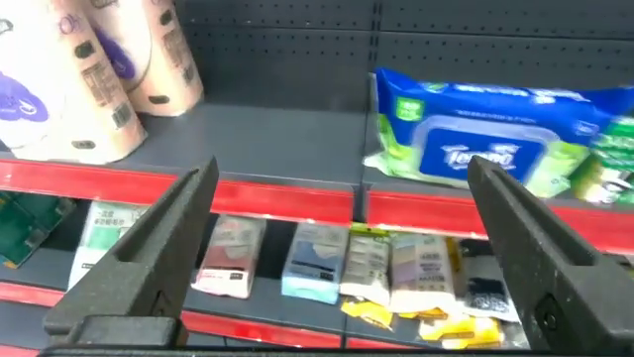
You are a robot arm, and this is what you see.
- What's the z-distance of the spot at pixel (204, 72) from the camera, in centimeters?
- 52.1 cm.
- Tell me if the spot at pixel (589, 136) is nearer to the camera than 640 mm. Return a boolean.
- True
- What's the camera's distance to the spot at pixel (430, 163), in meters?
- 0.316 m.
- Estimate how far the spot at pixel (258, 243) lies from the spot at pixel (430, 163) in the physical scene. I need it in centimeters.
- 53.0 cm.
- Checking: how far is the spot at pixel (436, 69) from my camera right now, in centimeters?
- 53.1 cm.
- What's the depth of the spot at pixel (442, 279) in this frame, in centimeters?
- 66.1 cm.
